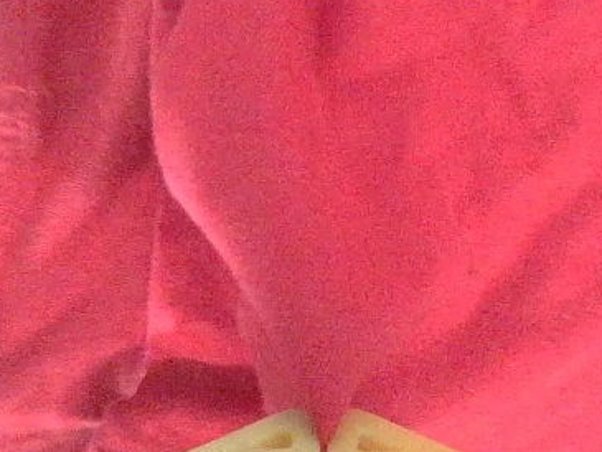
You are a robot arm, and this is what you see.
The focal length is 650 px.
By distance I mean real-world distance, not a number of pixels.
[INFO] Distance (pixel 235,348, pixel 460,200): 56 millimeters
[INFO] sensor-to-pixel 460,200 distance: 120 millimeters
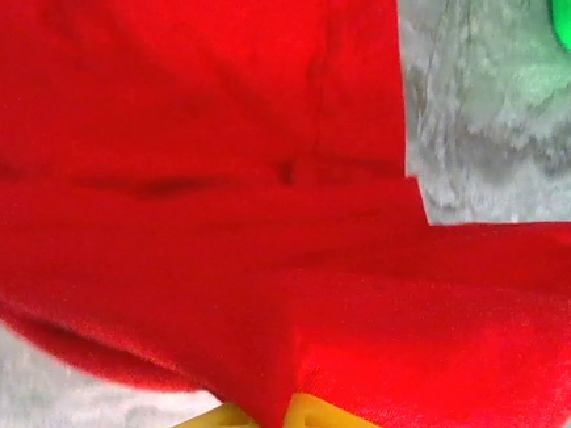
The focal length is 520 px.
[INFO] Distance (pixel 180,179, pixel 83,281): 72 millimeters
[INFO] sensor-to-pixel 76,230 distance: 197 millimeters
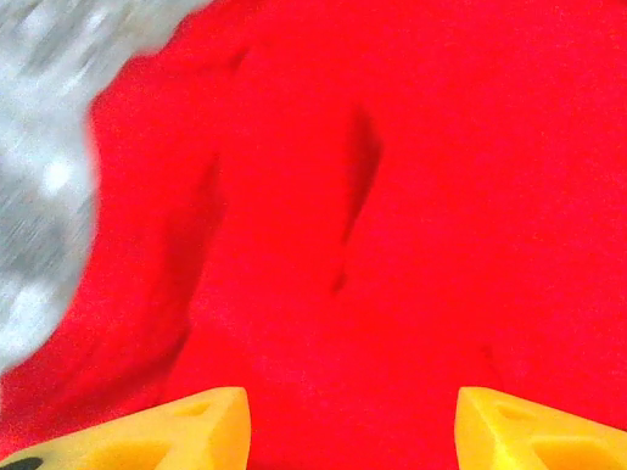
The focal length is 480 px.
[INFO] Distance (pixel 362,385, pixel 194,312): 82 millimeters
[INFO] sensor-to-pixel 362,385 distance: 217 millimeters
